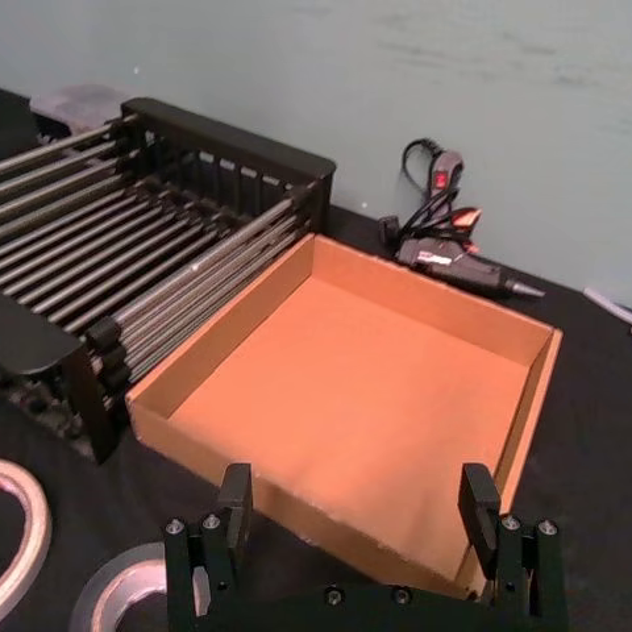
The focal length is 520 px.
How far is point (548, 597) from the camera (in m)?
0.140
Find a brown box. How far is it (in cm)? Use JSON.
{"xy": [352, 375], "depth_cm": 36.0}
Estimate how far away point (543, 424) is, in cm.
34.4
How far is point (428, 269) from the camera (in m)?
0.441
